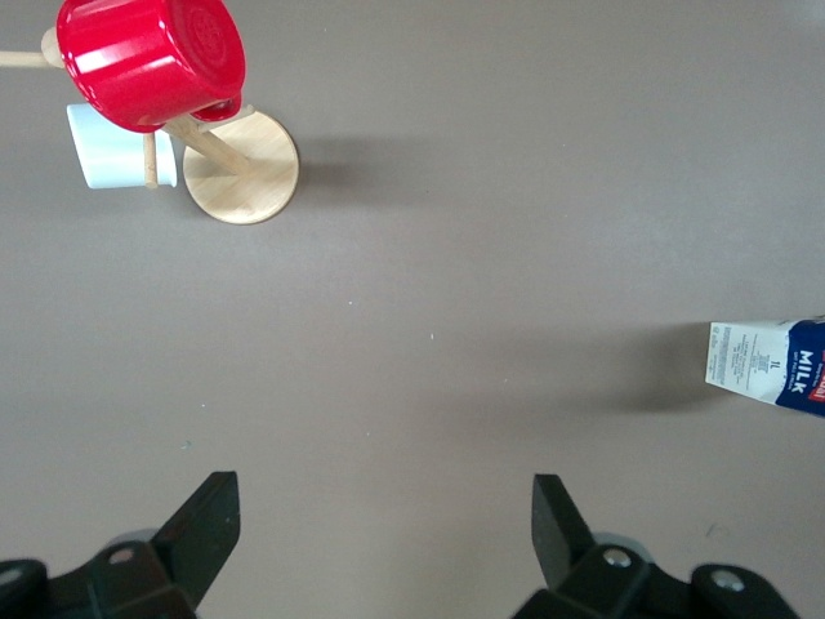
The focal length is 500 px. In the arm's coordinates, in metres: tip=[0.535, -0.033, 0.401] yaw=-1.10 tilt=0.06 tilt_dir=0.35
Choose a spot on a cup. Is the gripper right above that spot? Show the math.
Cup: at (150, 61)
Spot straight below the gripper: (406, 359)
Gap right in the picture: about -0.124 m
Gap up in the picture: about 0.195 m
Picture right, in the arm's axes = (cos(yaw), sin(yaw)) = (cos(-1.10), sin(-1.10)) = (0.454, -0.891)
Picture up, in the arm's axes = (-sin(yaw), cos(yaw)) = (0.891, 0.454)
Move = gap right * picture right + gap up * picture up = -0.124 * (0.454, -0.891) + 0.195 * (0.891, 0.454) = (0.117, 0.199) m
Goal = tip + move = (0.535, -0.033) + (0.117, 0.199) = (0.652, 0.166) m
Length of the move = sqrt(0.117^2 + 0.199^2) = 0.231 m
Lined up (within 0.02 m)? 0.231 >= 0.02, so no
